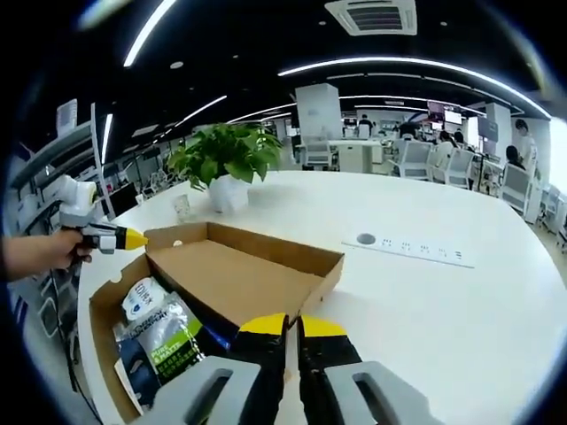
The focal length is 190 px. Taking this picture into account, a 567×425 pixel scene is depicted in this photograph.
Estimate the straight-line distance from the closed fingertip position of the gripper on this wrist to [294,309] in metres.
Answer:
0.058

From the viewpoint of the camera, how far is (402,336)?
173mm

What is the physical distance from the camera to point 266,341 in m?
0.078

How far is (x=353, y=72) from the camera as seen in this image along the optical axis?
11.333 feet

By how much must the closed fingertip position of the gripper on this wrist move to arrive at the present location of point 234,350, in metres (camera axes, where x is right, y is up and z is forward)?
(-0.037, 0.001, -0.061)

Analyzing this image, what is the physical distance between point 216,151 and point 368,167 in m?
3.152

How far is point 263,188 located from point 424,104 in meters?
6.636

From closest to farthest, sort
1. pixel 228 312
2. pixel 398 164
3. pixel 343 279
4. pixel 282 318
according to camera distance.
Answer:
1. pixel 282 318
2. pixel 228 312
3. pixel 343 279
4. pixel 398 164

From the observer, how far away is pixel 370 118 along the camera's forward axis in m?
5.109

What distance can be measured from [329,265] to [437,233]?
0.314m

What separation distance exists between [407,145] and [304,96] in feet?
12.641

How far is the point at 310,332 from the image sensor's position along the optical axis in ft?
0.286

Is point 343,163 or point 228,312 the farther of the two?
point 343,163

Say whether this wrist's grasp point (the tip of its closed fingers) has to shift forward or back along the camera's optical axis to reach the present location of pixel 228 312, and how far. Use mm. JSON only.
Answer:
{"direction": "forward", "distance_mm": 35}

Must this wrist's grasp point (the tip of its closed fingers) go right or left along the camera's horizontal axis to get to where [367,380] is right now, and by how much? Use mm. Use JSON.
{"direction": "right", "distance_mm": 16}

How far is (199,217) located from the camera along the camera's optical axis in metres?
0.612

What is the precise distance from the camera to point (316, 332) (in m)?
0.087

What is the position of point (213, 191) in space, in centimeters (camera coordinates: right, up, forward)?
(-25.4, 11.8, 56.7)

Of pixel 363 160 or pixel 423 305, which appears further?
pixel 363 160

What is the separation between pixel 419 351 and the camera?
5.74 inches

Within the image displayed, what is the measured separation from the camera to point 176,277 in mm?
207

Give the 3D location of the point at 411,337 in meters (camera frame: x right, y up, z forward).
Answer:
(0.148, -0.136, 0.167)

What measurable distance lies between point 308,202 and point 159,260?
0.460 metres

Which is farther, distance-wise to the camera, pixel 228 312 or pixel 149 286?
pixel 149 286

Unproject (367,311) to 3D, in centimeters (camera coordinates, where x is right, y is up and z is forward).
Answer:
(10.2, -11.3, 22.1)

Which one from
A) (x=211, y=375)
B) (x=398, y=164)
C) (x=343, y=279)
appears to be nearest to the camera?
(x=211, y=375)

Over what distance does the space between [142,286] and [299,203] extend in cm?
48.8
